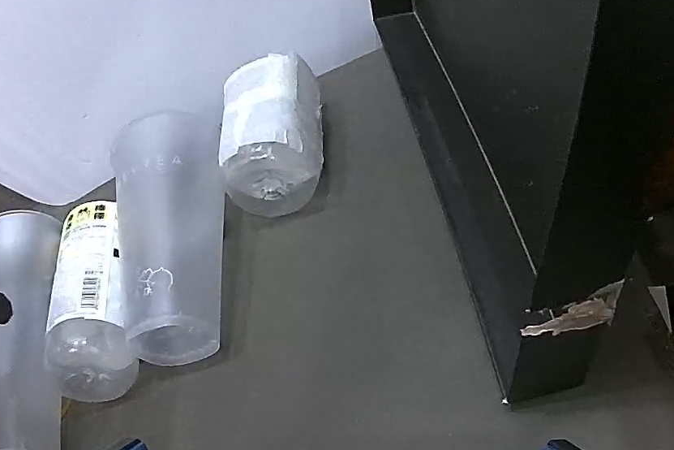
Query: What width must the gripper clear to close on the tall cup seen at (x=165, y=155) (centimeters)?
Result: 5.9cm
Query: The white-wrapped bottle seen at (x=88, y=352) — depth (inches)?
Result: It's 12.3in away.
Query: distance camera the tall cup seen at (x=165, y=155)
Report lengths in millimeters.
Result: The depth is 321mm.
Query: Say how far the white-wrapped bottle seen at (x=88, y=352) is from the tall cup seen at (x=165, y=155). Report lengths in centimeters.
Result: Just about 11.8cm.
